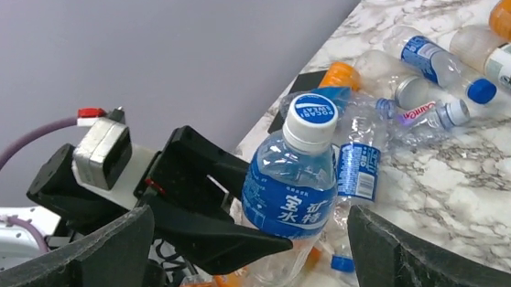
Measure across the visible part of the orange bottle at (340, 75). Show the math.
Actual span ≈ 6.2 cm
Edge pixels: (325, 74), (360, 77)
Span in pixels = sqrt((360 - 325)^2 + (77 - 74)^2) = 35 px
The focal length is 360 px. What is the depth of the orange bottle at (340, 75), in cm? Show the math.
Depth = focal length * actual span / span in pixels = 360 * 6.2 / 35 = 63.8 cm
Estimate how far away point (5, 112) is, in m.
0.631
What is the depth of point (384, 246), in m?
0.105
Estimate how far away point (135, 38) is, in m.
0.697
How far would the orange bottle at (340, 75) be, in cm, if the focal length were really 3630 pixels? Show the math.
Depth = focal length * actual span / span in pixels = 3630 * 6.2 / 35 = 643.0 cm
